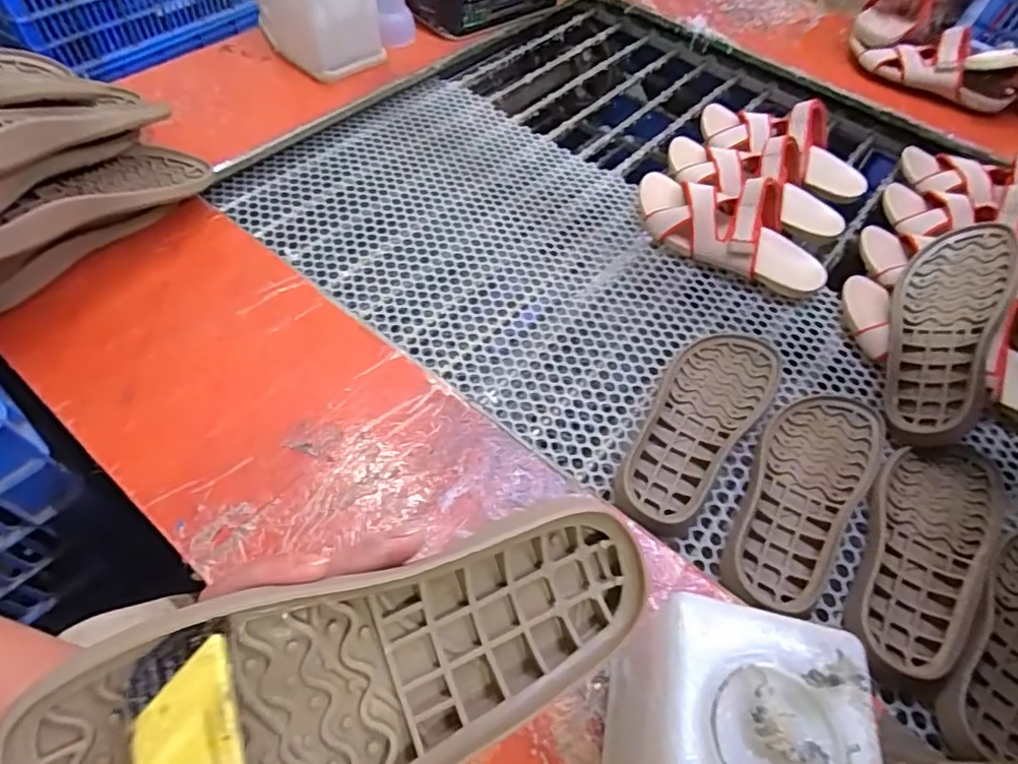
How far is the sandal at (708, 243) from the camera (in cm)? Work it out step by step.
Edge pixels: (638, 195), (827, 276)
True size ≈ 24.1 cm
Size in pixels = √((827 − 638)² + (276 − 195)²) = 206 px
Focal length ≈ 580 px
Distance from the camera = focal length × true size ÷ size in pixels = 580 × 24.1 ÷ 206 = 67.9 cm
